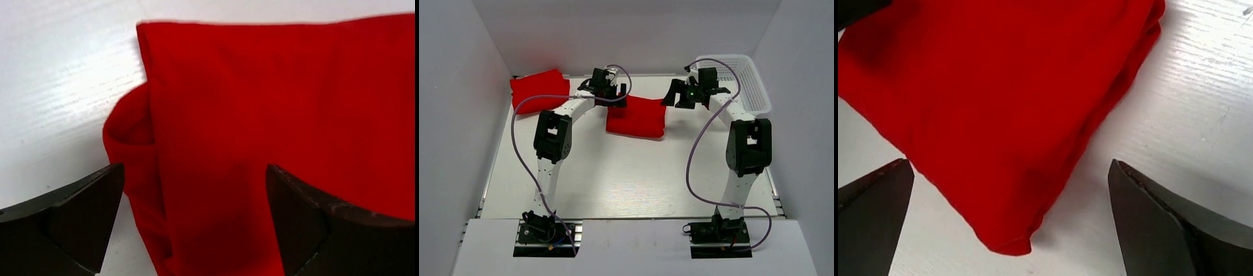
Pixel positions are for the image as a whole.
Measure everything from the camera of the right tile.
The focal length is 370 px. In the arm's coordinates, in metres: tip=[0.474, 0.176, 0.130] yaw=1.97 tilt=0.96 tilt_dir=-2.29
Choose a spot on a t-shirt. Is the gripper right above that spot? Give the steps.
T-shirt: pixel (998, 66)
Spot straight below the gripper: (1106, 144)
Error right in the image ≈ -0.061 m
Error up in the image ≈ 0.052 m
Image right, in the arm's axes = (cos(yaw), sin(yaw)) = (cos(1.97), sin(1.97)) = (-0.389, 0.921)
Image up, in the arm's axes = (-sin(yaw), cos(yaw)) = (-0.921, -0.389)
Move = error right × image right + error up × image up = -0.061 × (-0.389, 0.921) + 0.052 × (-0.921, -0.389) = (-0.024, -0.076) m
Target = tip + move = (0.474, 0.176) + (-0.024, -0.076) = (0.450, 0.100) m
Distance to move = √((-0.024)² + (-0.076)²) = 0.080 m
Lined up (within 0.02 m)? 0.080 ≥ 0.02, so no
